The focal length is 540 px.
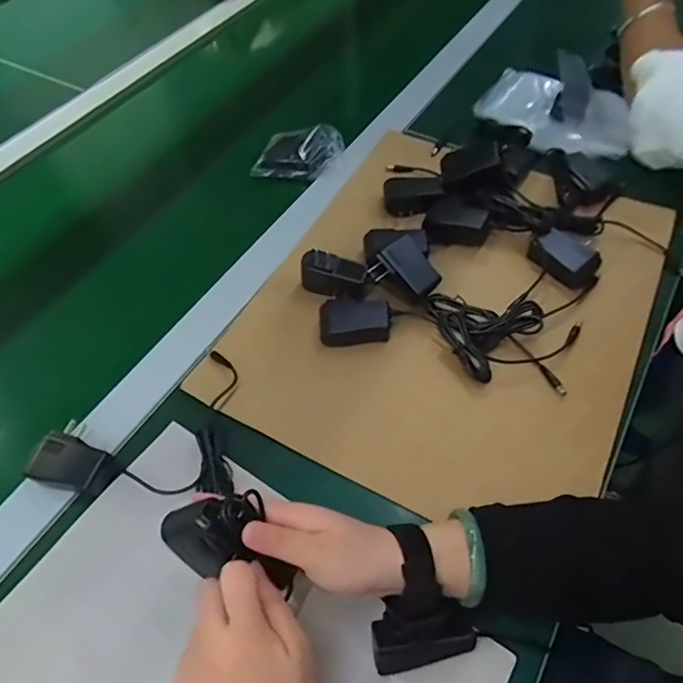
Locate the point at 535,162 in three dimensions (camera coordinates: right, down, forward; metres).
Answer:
(0.250, -0.230, 0.697)

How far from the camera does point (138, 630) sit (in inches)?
16.58

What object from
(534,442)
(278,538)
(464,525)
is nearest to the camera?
(278,538)

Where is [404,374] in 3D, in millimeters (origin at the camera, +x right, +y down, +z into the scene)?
(72, 38, 622)

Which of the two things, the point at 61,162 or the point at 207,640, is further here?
the point at 61,162

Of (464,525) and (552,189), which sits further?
(552,189)

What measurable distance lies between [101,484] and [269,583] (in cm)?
20.5

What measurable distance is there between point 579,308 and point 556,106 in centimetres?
34.1

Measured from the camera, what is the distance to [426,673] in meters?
0.398

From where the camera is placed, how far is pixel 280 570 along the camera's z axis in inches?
14.45

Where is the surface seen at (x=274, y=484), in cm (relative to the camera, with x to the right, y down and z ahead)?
(-6.1, 13.0, 49.1)

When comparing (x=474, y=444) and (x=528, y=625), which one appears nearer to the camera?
(x=528, y=625)

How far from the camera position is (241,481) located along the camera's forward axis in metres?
0.492

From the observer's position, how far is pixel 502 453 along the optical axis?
0.637m

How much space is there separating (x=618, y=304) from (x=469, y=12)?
3.023ft

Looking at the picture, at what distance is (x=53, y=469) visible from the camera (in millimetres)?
486

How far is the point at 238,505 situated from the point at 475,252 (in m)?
0.409

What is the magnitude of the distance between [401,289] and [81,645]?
41.9 centimetres

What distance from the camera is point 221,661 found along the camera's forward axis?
325 mm

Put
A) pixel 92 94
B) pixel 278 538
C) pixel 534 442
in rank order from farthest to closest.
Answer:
pixel 92 94 → pixel 534 442 → pixel 278 538

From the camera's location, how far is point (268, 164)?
73.7cm

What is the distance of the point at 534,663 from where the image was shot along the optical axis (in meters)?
0.402

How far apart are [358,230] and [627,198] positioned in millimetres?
340
